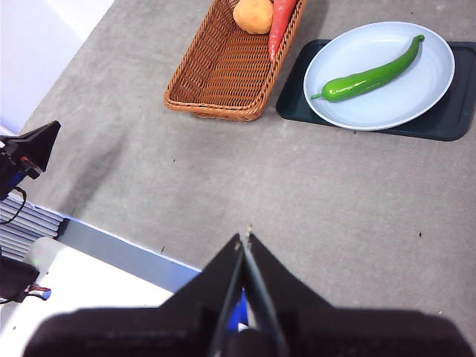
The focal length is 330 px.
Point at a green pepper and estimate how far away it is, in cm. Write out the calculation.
Position in the image: (343, 88)
Edges: (326, 98), (417, 51)
Apparent size = √((417 − 326)² + (98 − 51)²) = 102 px
Actual size ≈ 13.7 cm
Distance from the camera = focal length × actual size / apparent size = 330 × 13.7 / 102 = 44.3 cm
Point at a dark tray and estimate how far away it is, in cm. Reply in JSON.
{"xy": [447, 122], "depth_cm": 42.2}
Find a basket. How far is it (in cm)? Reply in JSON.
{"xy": [224, 79], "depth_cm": 59.6}
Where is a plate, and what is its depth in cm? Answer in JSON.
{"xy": [369, 46], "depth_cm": 51.0}
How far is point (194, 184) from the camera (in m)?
0.531
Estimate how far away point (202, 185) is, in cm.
52.3
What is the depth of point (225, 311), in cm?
8.5
